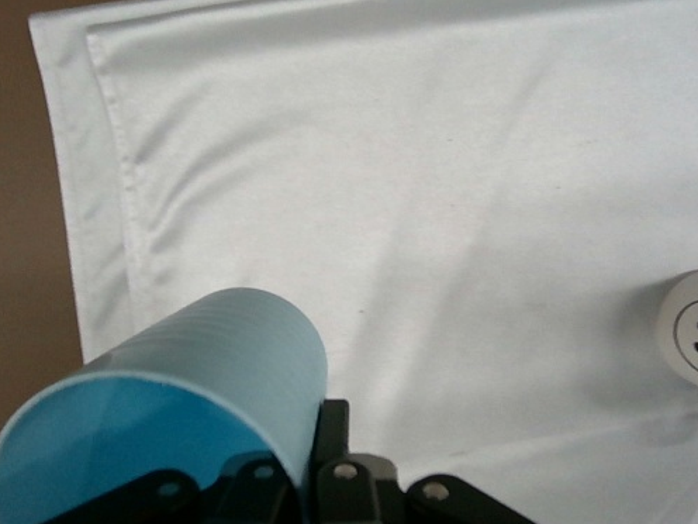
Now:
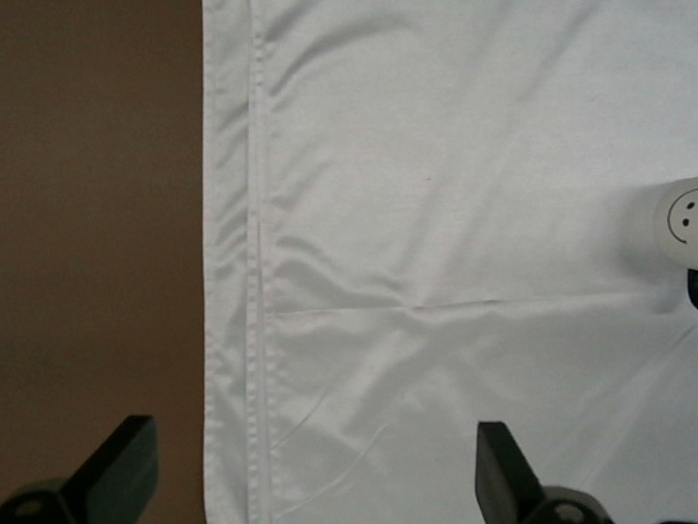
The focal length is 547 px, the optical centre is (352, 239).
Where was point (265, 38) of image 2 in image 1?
[134, 161]
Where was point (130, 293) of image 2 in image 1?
hidden
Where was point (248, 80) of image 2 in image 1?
[120, 215]
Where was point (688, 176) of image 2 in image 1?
[693, 268]
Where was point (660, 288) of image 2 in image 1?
[674, 412]
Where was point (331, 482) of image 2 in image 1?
out of view
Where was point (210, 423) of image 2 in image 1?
out of view
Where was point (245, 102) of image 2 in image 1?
[120, 241]
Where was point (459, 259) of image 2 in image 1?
[413, 406]
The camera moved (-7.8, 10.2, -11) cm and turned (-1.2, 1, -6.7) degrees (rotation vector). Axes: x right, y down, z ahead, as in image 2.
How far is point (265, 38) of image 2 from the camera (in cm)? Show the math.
Match in image 1: (134, 161)
Lens distortion: small
Without the rotation = (134, 161) rotated by (1.2, -1, 6.7) degrees = (133, 123)
Disparity in x = 133 - 265 = -132 px
Pixels from centre = 133 - 352 = -219 px
Depth = (focal length * move right - pixels from centre * move ahead) / disparity = (547 * (-7.8) - (-219) * (-11)) / (-132) = (-4266.6 - 2409) / (-132) = -6675.6 / (-132) = 50.6 cm
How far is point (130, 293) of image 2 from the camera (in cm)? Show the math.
Match in image 1: hidden, so can't triangulate
Depth ≈ 52.9 cm
